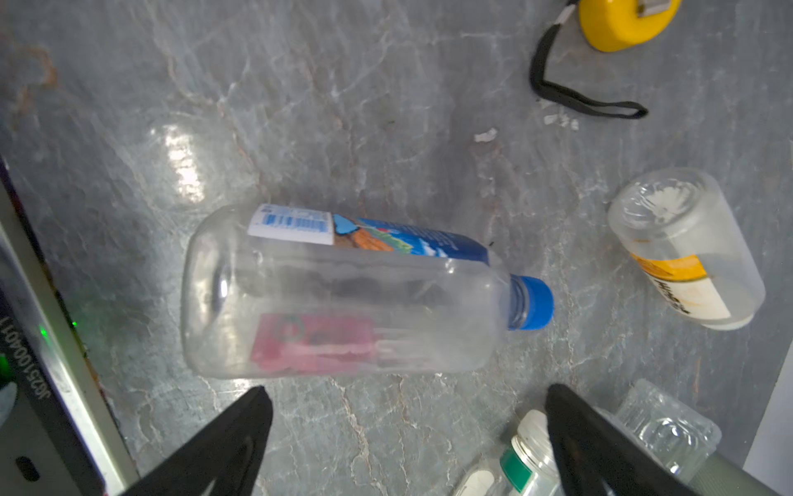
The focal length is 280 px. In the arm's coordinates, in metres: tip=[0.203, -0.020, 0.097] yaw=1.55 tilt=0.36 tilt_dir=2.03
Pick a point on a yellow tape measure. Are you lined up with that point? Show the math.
Yellow tape measure: pixel (622, 21)
Going straight down, the gripper lands at: (377, 343)
Error right in the picture ≈ 0.155 m
Error up in the picture ≈ 0.141 m
Picture right, in the arm's axes = (cos(yaw), sin(yaw)) = (cos(1.55), sin(1.55)) = (0.021, 1.000)
Picture up, in the arm's axes = (-sin(yaw), cos(yaw)) = (-1.000, 0.021)
Move = error right × picture right + error up × picture up = 0.155 × (0.021, 1.000) + 0.141 × (-1.000, 0.021) = (-0.138, 0.158) m
Goal = tip + move = (0.203, -0.020) + (-0.138, 0.158) = (0.065, 0.138) m
Length of the move = √((-0.138)² + 0.158²) = 0.210 m
Lined up (within 0.02 m)? 0.210 ≥ 0.02, so no
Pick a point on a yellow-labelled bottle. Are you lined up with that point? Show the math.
Yellow-labelled bottle: pixel (687, 253)
Going straight down, the gripper lands at: (377, 343)
Error right in the picture ≈ 0.210 m
Error up in the picture ≈ 0.015 m
Picture right, in the arm's axes = (cos(yaw), sin(yaw)) = (cos(1.55), sin(1.55)) = (0.021, 1.000)
Picture up, in the arm's axes = (-sin(yaw), cos(yaw)) = (-1.000, 0.021)
Move = error right × picture right + error up × picture up = 0.210 × (0.021, 1.000) + 0.015 × (-1.000, 0.021) = (-0.011, 0.210) m
Goal = tip + move = (0.203, -0.020) + (-0.011, 0.210) = (0.192, 0.190) m
Length of the move = √((-0.011)² + 0.210²) = 0.210 m
Lined up (within 0.02 m)? 0.210 ≥ 0.02, so no
